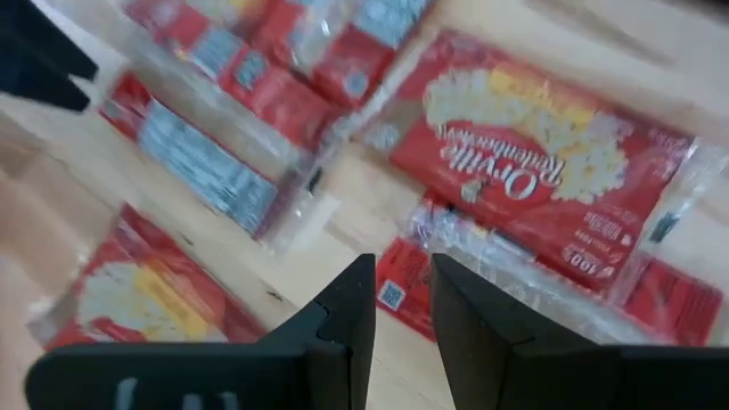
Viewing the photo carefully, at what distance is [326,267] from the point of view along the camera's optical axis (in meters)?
0.233

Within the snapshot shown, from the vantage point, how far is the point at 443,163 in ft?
0.679

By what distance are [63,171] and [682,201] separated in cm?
42.3

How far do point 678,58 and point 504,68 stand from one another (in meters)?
0.106

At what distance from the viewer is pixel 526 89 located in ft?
0.701

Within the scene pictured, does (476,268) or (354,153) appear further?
(354,153)

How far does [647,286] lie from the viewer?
0.622 ft

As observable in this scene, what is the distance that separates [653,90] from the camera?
22.0 cm

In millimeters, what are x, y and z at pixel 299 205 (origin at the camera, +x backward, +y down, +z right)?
(-245, -1, -46)

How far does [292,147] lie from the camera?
0.224 m

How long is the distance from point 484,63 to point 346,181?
113 millimetres

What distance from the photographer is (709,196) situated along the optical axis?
0.666ft

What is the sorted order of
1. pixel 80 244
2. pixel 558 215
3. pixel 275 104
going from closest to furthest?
1. pixel 558 215
2. pixel 275 104
3. pixel 80 244

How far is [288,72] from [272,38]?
31 millimetres

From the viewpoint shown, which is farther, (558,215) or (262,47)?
(262,47)

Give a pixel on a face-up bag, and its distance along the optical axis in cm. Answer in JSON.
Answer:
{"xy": [535, 171], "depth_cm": 19.5}

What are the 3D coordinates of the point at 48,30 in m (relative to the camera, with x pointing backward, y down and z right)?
(-0.251, -0.121, -0.220)

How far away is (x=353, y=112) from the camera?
247mm
